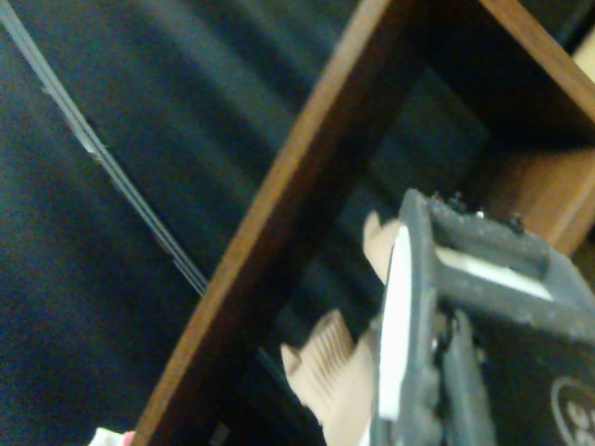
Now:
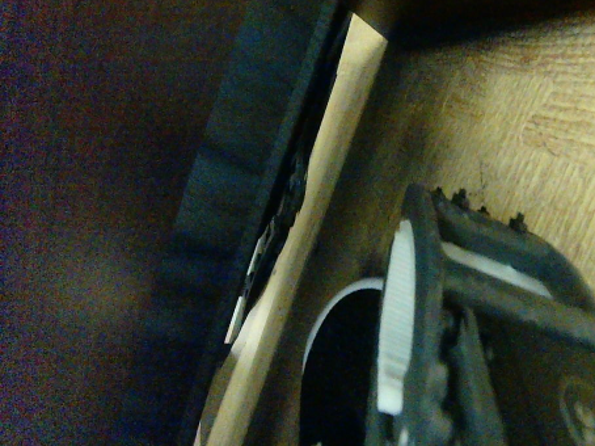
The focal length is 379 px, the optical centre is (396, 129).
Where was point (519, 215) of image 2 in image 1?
on the gripper
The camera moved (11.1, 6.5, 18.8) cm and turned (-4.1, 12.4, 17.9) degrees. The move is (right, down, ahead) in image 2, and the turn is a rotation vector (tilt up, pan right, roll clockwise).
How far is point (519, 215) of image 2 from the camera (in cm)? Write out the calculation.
Same point in image 1: it moves with the camera, so can't triangulate
Depth ≈ 8.7 cm
